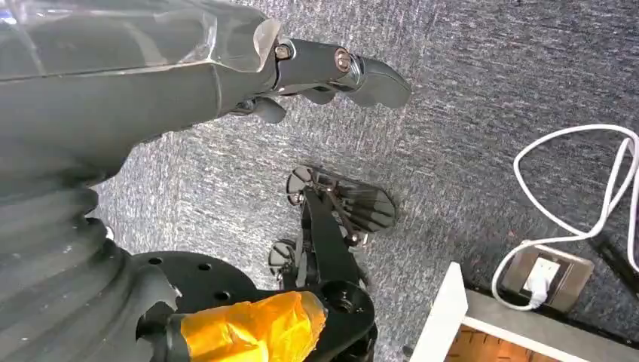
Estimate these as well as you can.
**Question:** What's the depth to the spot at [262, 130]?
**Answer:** 70.4 cm

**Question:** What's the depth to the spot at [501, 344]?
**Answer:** 60.9 cm

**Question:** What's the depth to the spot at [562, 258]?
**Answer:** 55.7 cm

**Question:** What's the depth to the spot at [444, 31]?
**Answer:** 54.4 cm

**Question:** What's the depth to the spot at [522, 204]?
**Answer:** 56.4 cm

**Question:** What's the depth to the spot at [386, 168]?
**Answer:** 63.1 cm

